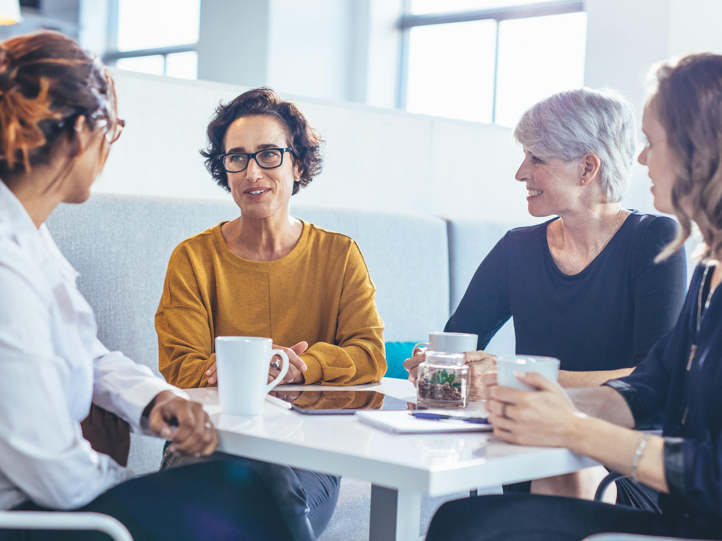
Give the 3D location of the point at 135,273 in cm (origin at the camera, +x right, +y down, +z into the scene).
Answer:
(-56, 1, 217)

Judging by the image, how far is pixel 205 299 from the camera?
1.86 metres

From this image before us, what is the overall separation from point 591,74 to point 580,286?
109 inches

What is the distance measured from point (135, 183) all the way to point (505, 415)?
1.52 metres

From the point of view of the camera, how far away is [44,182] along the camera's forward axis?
4.00 ft

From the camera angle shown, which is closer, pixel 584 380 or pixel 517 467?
pixel 517 467

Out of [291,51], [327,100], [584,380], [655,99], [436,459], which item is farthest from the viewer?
[291,51]

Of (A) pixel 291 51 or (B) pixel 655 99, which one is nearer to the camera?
(B) pixel 655 99

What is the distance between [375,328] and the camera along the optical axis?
1935 millimetres

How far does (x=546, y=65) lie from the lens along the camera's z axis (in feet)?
21.7

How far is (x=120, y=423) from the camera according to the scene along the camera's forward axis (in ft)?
4.53

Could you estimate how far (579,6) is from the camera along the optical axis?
6347mm

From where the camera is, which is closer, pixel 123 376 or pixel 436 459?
pixel 436 459

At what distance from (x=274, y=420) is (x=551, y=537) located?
44 centimetres

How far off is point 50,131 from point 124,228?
3.20ft

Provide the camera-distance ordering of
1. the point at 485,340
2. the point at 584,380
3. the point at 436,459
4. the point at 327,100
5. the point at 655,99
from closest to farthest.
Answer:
the point at 436,459
the point at 655,99
the point at 584,380
the point at 485,340
the point at 327,100

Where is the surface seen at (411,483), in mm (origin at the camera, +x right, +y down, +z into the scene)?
(59, 246, 1008)

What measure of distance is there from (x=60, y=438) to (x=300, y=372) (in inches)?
26.9

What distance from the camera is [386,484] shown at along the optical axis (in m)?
1.03

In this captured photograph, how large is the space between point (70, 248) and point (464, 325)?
3.11 feet

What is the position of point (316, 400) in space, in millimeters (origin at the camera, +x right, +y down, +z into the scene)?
(-74, 219, 1466)

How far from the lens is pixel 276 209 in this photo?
2.00m

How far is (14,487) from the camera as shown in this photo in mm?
1101
